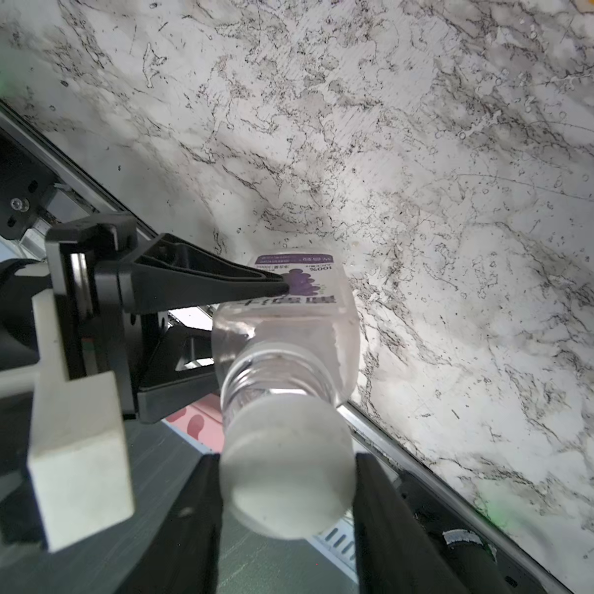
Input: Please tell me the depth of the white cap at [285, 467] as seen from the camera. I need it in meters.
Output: Around 0.085m
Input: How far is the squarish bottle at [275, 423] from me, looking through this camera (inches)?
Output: Around 3.4in
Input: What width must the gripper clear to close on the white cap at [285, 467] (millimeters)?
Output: Around 35mm
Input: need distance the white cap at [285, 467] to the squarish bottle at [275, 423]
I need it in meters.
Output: Around 0.010m
